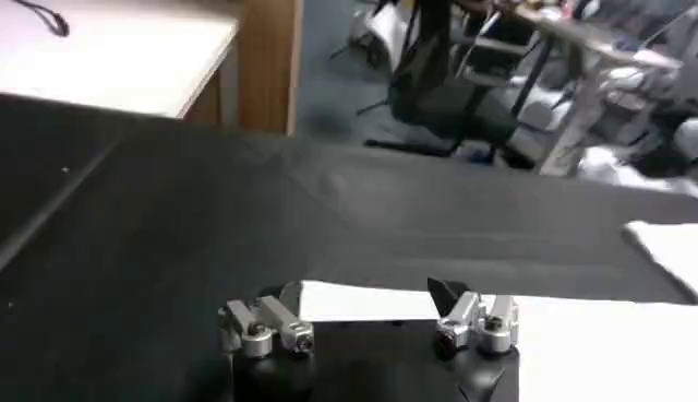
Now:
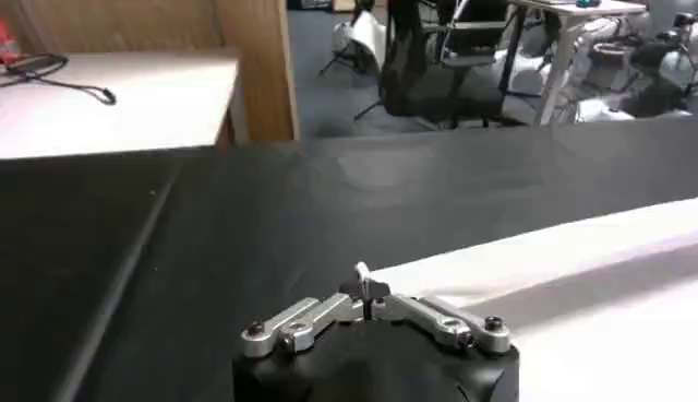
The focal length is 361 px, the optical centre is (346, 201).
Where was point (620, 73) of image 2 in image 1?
[628, 127]
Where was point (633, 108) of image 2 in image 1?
[640, 166]
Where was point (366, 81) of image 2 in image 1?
[378, 77]
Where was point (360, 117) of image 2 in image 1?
[363, 113]
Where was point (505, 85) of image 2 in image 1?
[516, 113]
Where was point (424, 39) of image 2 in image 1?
[449, 47]
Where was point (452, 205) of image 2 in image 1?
[468, 277]
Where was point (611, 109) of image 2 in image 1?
[617, 163]
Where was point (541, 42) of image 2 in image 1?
[559, 77]
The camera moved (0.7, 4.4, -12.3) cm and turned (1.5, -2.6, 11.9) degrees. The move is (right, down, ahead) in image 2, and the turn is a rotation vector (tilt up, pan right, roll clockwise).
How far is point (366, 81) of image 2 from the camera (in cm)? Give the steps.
Same point in image 1: (378, 77)
Lens distortion: small
Without the rotation = (378, 77) rotated by (-1.5, 2.6, -11.9) degrees = (369, 81)
Disparity in x = 369 - 366 = 3 px, too small to triangulate
Depth ≈ 335.4 cm
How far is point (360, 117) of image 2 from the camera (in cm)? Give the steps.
Same point in image 1: (363, 113)
Lens distortion: small
Without the rotation = (363, 113) rotated by (-1.5, 2.6, -11.9) degrees = (362, 119)
Disparity in x = 362 - 360 = 2 px, too small to triangulate
Depth ≈ 269.7 cm
